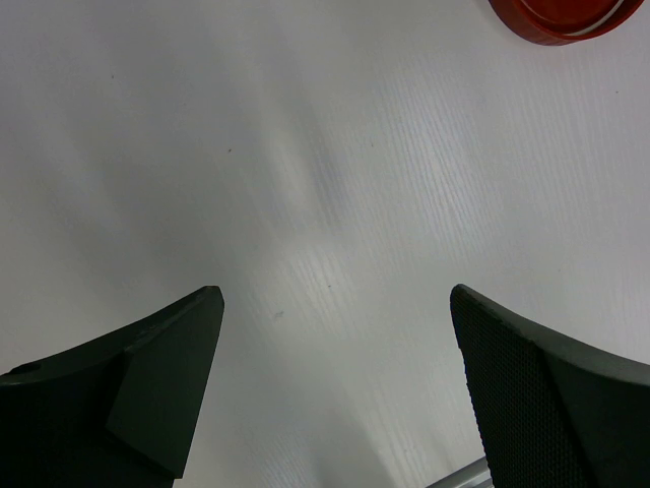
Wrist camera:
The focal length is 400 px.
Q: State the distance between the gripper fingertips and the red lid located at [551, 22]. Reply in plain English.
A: Looks like 9.0 in.
